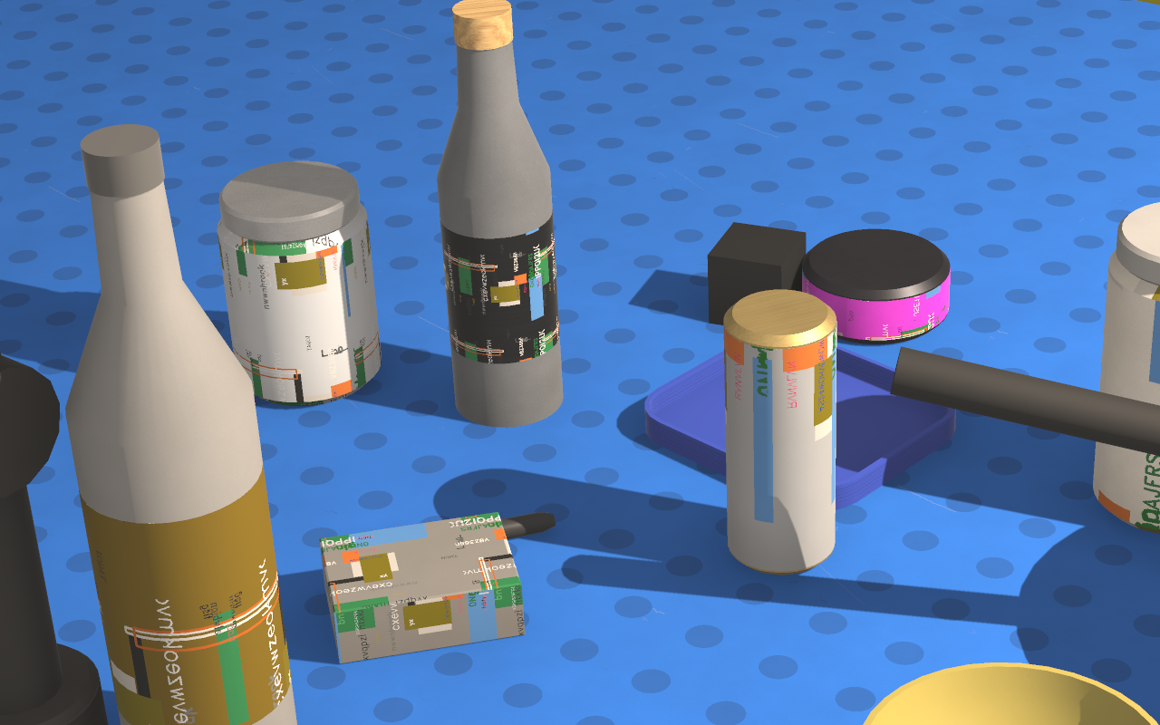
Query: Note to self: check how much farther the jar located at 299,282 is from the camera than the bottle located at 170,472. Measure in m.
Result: Around 0.34 m.
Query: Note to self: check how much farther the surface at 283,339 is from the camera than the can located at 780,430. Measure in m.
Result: Around 0.18 m.
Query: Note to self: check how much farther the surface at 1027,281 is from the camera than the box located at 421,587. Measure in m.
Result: Around 0.30 m.
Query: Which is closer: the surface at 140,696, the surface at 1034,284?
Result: The surface at 140,696.
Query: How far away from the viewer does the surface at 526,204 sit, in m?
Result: Around 1.24 m.
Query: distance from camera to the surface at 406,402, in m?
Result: Around 1.33 m.
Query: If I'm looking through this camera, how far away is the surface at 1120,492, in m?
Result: Around 1.18 m.
